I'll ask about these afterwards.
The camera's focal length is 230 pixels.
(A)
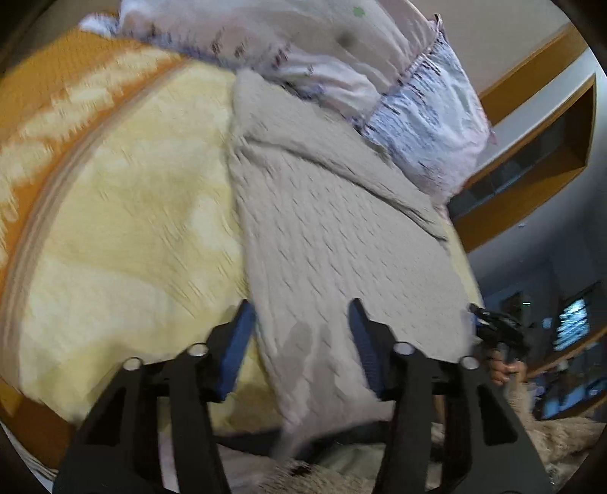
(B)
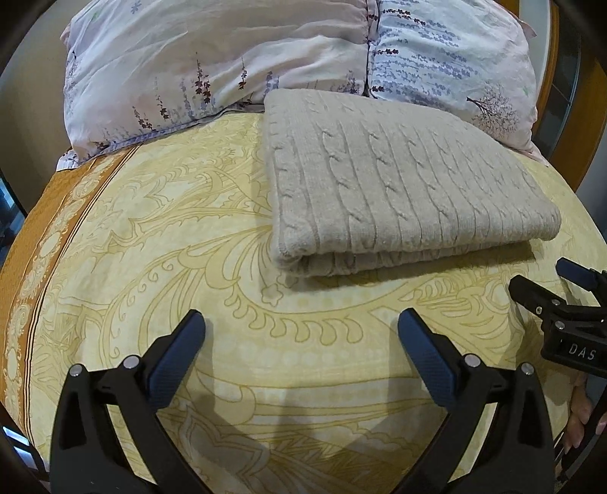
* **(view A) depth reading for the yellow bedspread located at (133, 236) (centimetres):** 10.0
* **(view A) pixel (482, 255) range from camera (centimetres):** 181.9
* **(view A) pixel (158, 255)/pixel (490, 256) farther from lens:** pixel (490, 256)
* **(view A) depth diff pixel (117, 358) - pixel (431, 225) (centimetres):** -36.7
